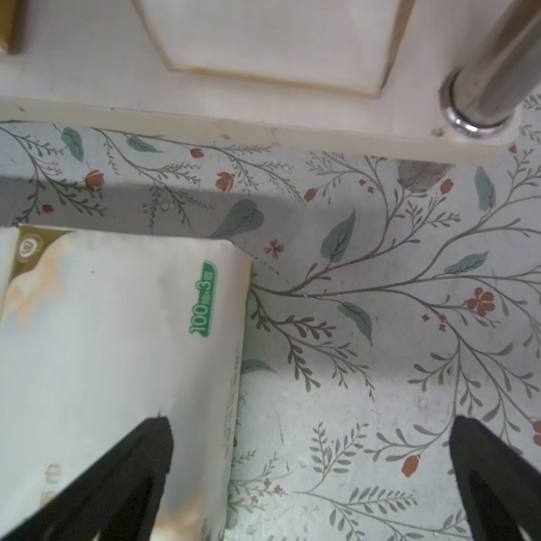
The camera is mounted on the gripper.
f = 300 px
**Question:** From the fingertips, how would one move along the gripper's axes to arrive at the inner white pack @ (122, 323)? A rough figure will do.
**Answer:** Left 7 cm, up 2 cm and forward 3 cm

